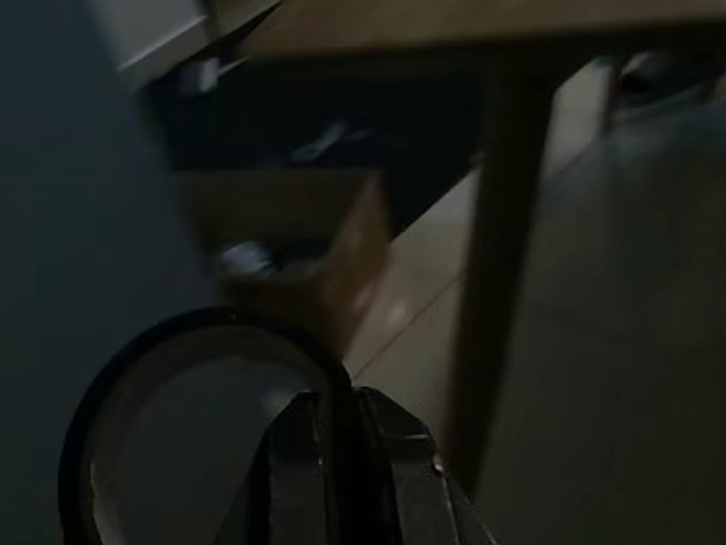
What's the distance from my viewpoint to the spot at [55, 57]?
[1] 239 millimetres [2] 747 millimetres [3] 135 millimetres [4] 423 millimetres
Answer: [4]
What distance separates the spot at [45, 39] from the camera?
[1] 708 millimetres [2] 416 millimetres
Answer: [2]
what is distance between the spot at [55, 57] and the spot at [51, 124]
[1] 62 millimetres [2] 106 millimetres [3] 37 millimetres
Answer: [3]
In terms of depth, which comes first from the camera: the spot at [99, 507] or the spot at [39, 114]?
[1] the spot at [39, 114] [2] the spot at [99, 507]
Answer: [2]
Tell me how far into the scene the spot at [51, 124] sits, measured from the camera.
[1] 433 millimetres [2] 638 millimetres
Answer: [1]
